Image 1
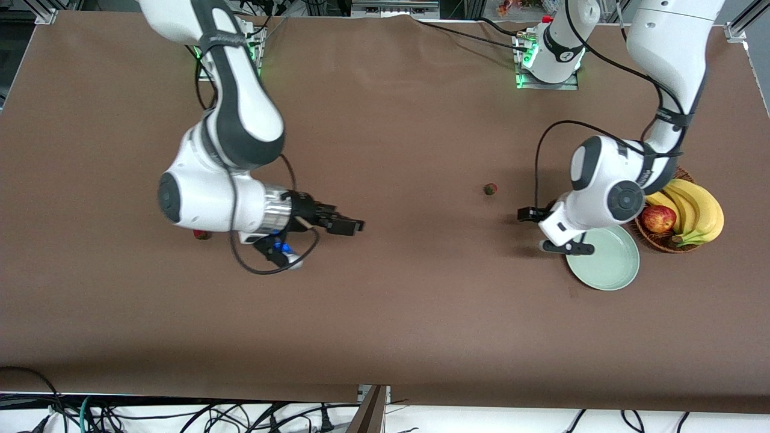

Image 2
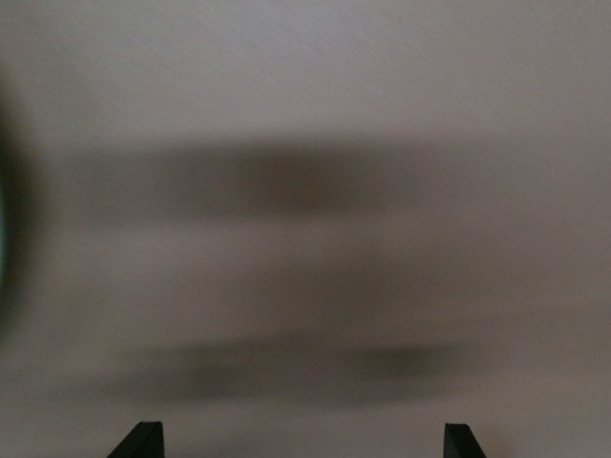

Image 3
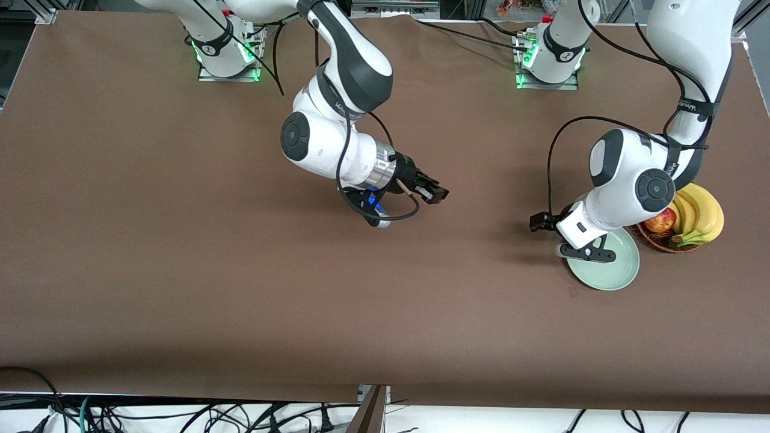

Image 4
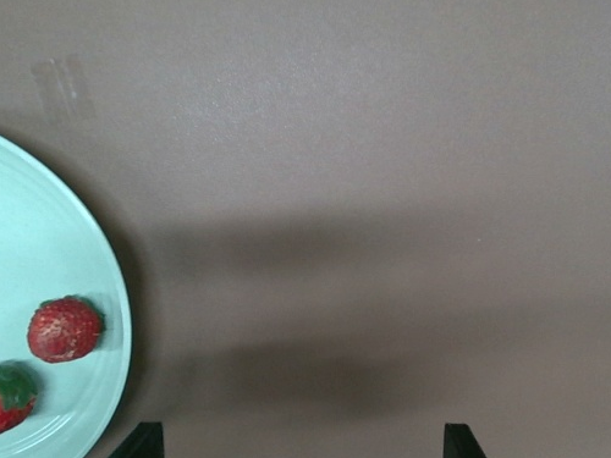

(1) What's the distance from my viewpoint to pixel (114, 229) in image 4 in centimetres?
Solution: 24
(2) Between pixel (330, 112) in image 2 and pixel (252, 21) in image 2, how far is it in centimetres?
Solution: 4
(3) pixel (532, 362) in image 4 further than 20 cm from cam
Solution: yes
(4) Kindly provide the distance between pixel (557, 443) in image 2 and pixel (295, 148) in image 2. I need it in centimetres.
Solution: 19
